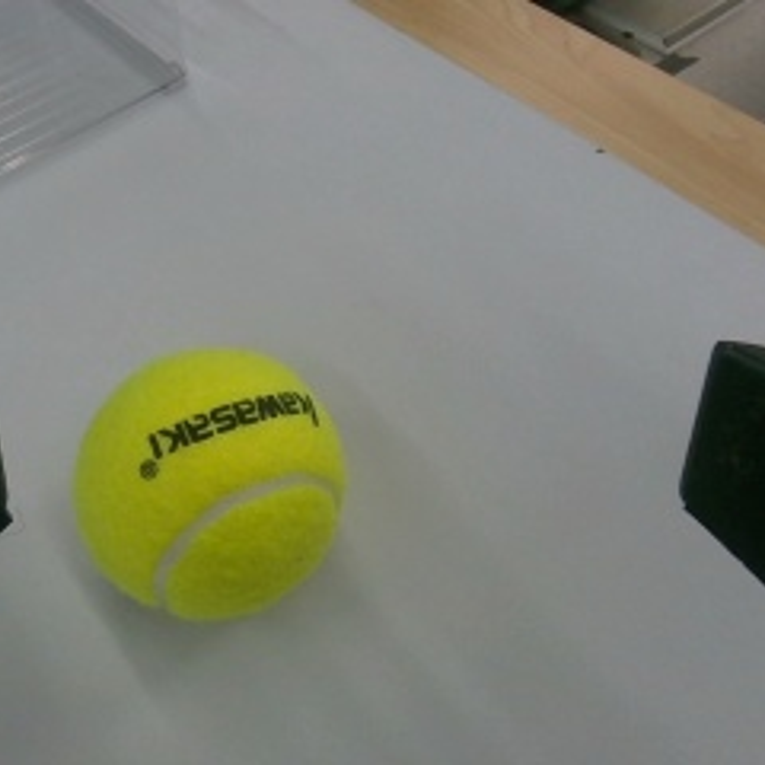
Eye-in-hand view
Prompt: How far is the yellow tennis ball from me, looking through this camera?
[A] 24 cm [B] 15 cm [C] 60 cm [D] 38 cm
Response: B

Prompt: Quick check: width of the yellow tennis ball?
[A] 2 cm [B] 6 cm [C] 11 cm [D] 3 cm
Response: B

